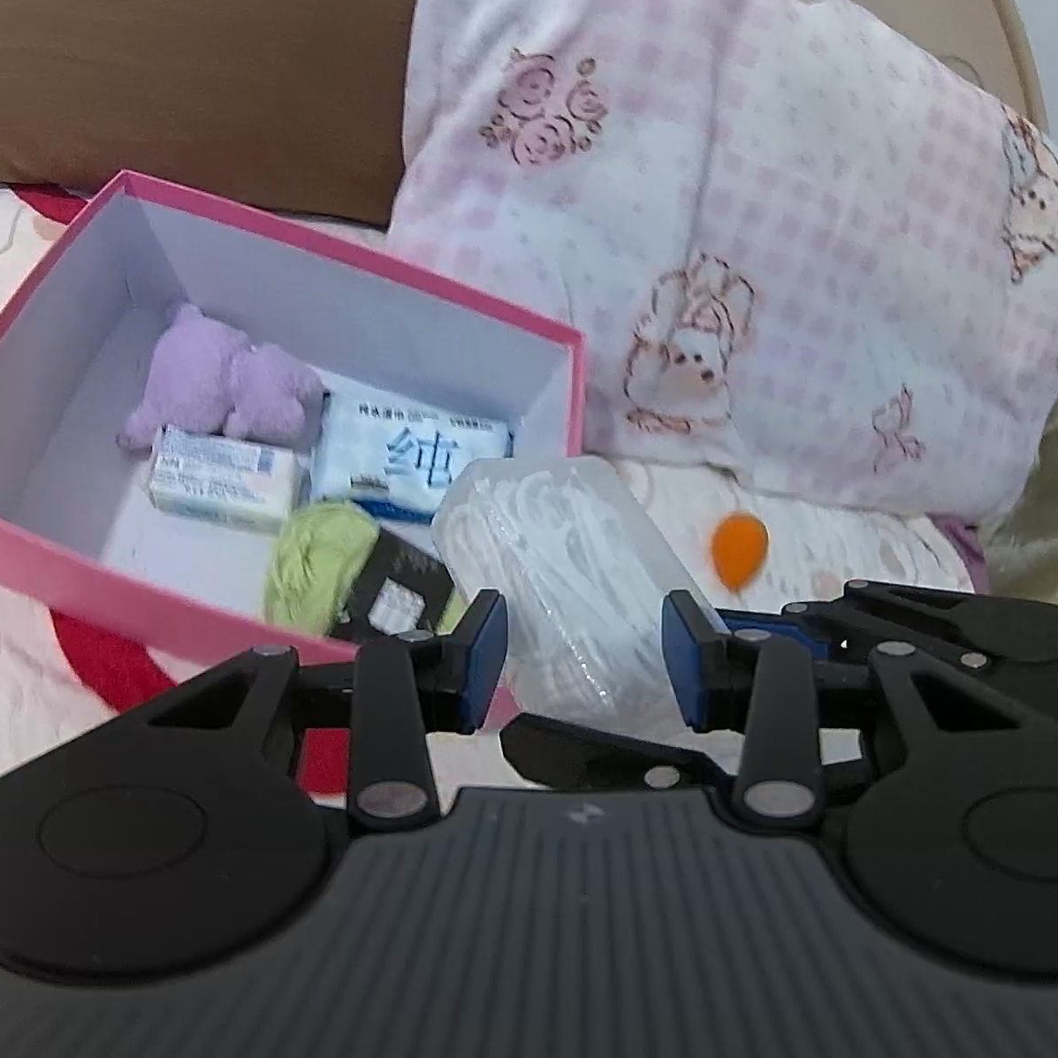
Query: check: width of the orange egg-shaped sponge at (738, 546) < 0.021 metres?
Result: no
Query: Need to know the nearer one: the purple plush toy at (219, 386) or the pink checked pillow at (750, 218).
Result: The purple plush toy is closer.
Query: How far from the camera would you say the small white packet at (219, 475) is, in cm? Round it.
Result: Its depth is about 28 centimetres.
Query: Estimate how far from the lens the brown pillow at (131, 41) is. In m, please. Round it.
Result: The depth is 0.26 metres.
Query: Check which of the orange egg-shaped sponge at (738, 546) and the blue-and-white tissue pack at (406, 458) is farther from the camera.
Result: the orange egg-shaped sponge
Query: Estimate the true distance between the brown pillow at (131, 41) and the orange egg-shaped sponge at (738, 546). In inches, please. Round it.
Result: roughly 20 inches
